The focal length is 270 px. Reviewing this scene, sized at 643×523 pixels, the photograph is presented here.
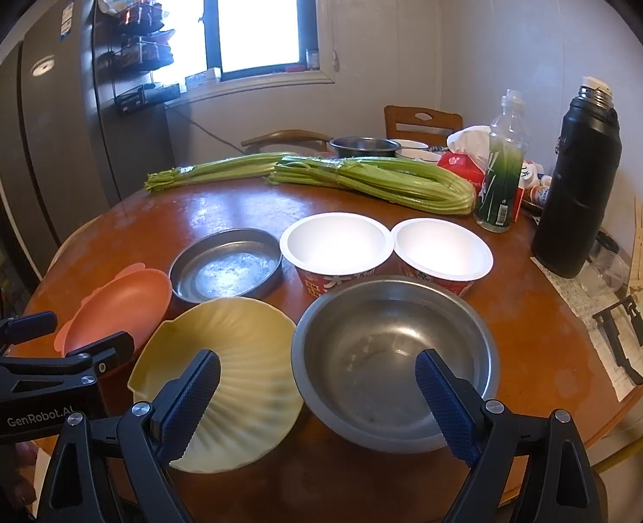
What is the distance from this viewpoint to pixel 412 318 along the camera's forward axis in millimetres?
215

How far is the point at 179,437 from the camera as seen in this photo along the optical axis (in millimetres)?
62

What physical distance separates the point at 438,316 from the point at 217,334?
193 mm

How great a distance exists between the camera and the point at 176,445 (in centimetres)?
5.9

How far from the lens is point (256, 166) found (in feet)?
1.888

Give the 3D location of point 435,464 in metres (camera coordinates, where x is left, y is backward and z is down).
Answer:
(-0.079, -0.130, 0.137)

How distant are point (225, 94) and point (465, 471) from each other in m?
1.584

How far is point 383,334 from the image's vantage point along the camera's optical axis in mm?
218

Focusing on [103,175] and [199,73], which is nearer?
[103,175]

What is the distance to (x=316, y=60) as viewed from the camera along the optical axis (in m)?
1.109

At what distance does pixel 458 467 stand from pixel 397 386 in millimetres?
83

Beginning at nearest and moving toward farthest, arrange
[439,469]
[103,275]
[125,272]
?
[439,469], [125,272], [103,275]

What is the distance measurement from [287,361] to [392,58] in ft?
5.020

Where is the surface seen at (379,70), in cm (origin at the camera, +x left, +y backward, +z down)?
(-30.9, -112.6, -103.0)

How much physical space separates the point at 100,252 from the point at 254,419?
1.440 feet

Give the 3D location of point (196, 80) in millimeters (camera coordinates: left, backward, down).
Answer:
(665, -1073, -992)

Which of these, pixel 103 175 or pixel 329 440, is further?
pixel 103 175

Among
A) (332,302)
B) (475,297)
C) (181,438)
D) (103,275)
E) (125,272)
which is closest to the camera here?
(181,438)

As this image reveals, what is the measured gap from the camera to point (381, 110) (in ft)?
4.160

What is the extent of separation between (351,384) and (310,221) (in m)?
0.173

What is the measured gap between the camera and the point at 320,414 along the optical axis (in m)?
0.130

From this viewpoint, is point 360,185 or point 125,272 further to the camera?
point 360,185

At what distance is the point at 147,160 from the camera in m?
1.014
